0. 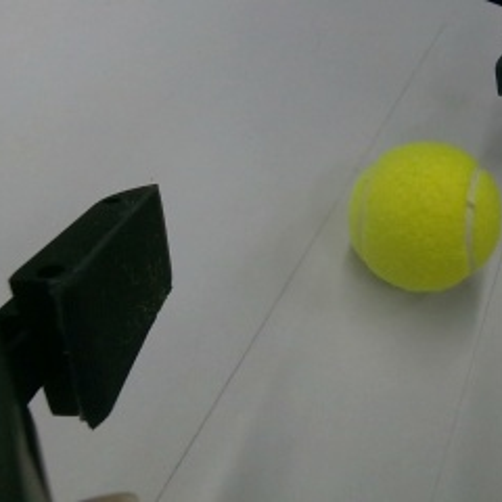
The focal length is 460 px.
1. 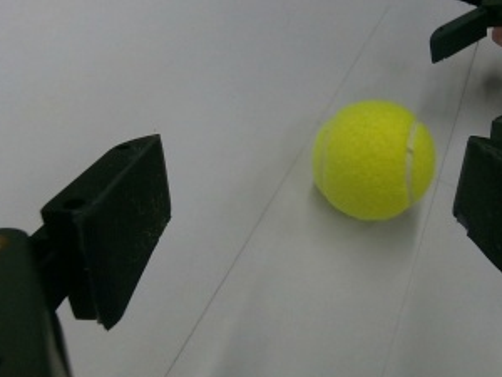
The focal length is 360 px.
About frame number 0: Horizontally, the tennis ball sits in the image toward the right.
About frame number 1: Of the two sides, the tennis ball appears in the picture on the right.
